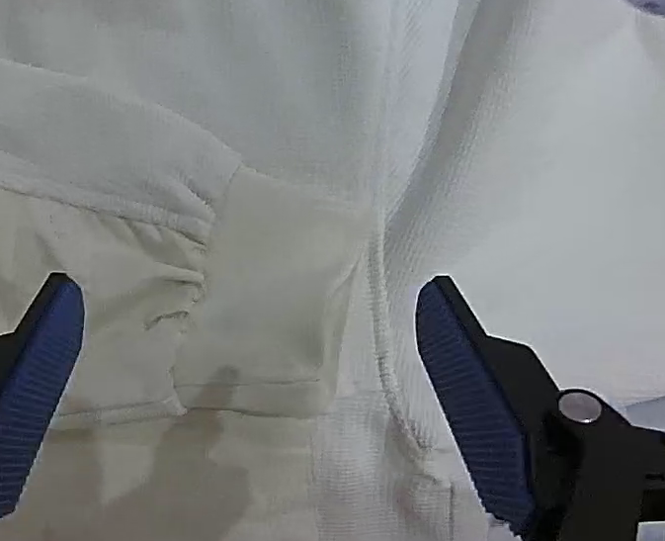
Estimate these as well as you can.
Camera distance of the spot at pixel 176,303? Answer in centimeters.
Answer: I'd say 22.0 centimeters.
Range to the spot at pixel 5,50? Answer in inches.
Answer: Roughly 8.4 inches.
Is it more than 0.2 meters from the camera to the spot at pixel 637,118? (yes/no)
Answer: Yes.
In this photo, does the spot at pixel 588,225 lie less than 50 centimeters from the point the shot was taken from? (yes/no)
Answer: Yes.
